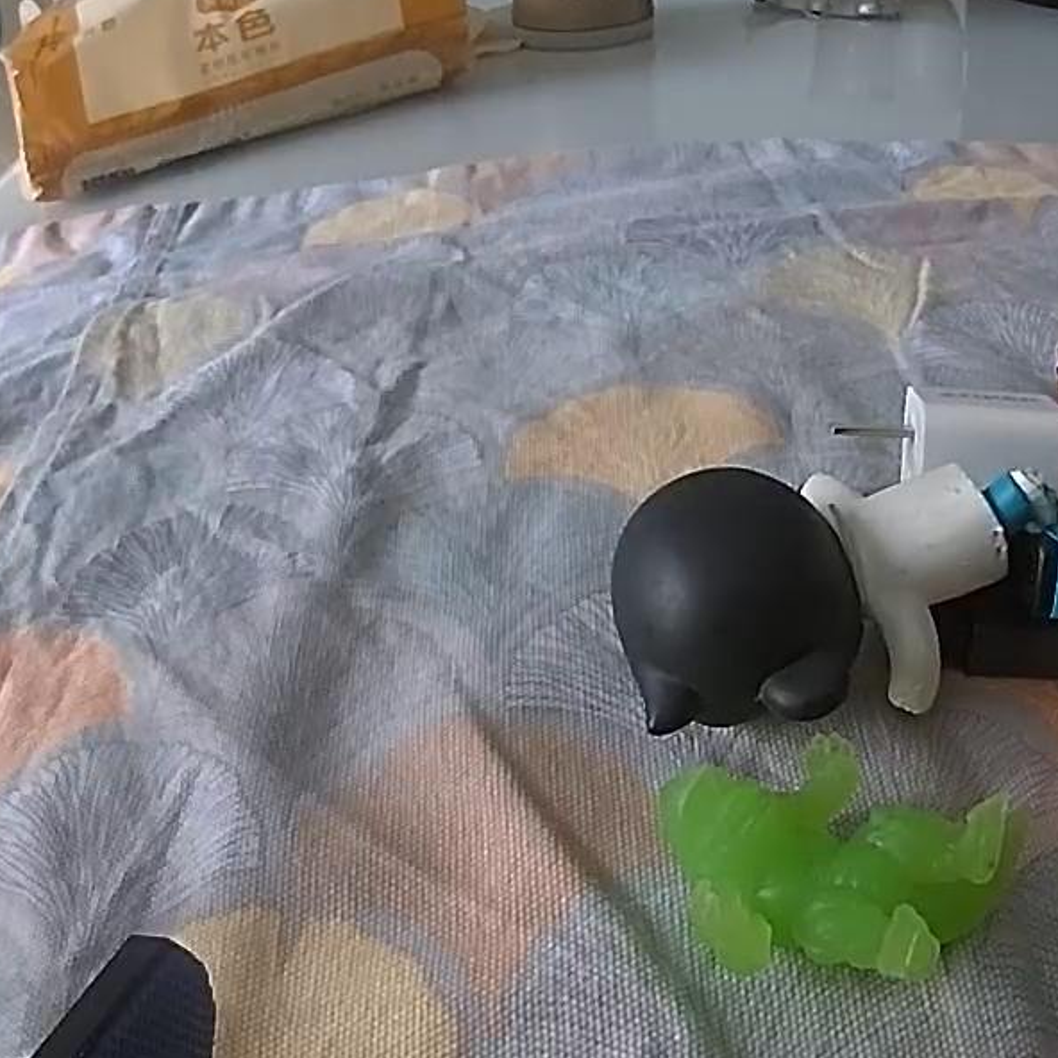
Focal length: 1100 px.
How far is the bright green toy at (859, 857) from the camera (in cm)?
14.7
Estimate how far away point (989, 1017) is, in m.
0.137
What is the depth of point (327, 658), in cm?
18.7
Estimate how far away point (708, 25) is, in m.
0.491
